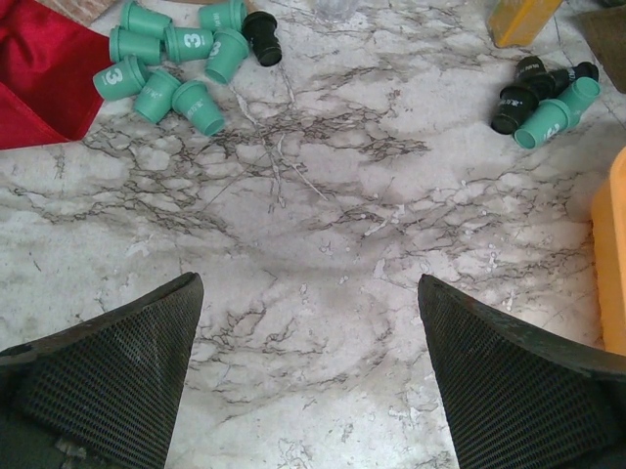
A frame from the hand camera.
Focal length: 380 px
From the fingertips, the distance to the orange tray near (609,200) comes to 284 millimeters.
